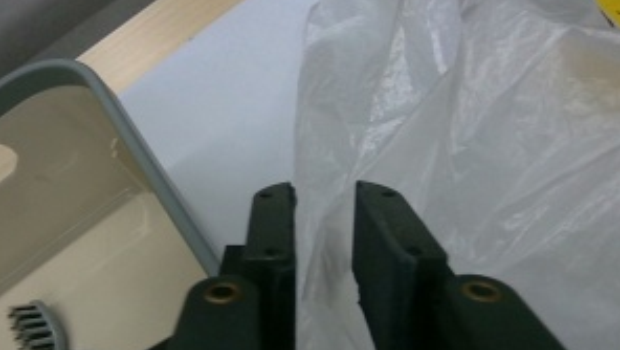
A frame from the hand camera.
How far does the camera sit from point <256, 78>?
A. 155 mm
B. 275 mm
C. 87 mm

B.

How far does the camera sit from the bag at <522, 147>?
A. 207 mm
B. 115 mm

A.

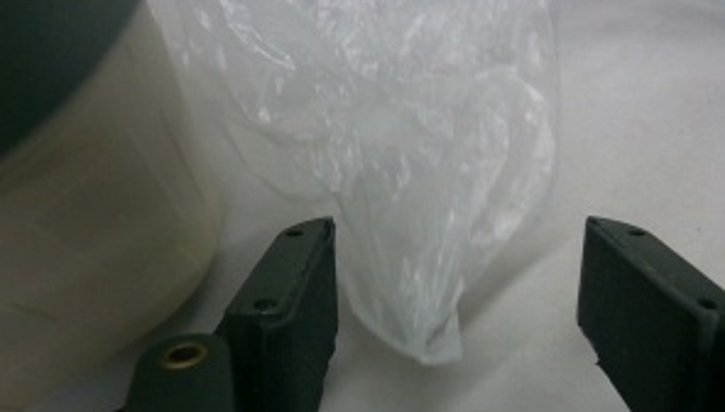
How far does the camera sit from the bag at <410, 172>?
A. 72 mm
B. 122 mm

B.

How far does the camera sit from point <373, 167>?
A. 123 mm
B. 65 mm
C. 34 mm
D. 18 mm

A.

